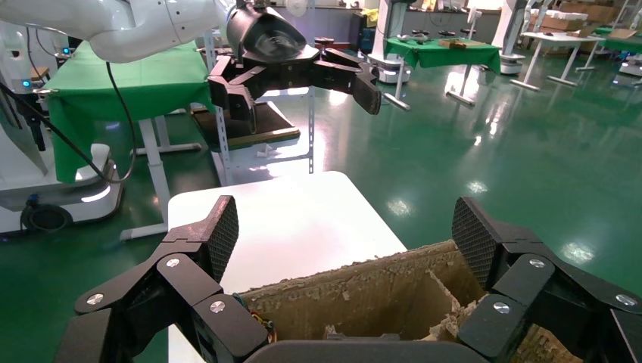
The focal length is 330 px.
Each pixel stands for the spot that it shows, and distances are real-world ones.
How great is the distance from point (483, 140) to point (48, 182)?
3.389 m

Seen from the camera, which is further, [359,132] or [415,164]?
[359,132]

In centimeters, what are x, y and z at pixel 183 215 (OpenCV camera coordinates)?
(-40.5, 9.0, 95.3)

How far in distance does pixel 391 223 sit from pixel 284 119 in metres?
0.952

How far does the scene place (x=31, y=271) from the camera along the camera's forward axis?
158.4 centimetres

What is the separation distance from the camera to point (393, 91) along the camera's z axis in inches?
175.22

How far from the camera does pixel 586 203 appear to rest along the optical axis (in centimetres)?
241.1

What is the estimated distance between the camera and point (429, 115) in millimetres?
3732

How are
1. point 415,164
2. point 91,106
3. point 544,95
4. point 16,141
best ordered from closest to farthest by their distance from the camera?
point 91,106 < point 16,141 < point 415,164 < point 544,95

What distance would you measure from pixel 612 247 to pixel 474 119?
2.000m

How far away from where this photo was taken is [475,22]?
20.907 ft

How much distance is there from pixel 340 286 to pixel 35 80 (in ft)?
5.226

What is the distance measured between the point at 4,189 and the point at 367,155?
7.703ft

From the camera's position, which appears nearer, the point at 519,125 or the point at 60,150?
the point at 60,150

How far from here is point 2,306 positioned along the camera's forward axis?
1.428m

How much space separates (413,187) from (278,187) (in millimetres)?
1619

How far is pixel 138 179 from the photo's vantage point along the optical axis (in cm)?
225.0

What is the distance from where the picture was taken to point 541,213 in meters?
2.287

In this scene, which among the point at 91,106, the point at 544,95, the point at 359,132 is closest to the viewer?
the point at 91,106

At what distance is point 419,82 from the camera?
4.830 m

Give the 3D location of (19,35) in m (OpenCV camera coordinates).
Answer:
(-1.157, -0.567, 1.247)

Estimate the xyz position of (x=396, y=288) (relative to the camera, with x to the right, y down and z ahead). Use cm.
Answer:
(10.7, 15.3, 48.5)

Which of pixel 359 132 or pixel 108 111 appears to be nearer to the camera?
pixel 108 111
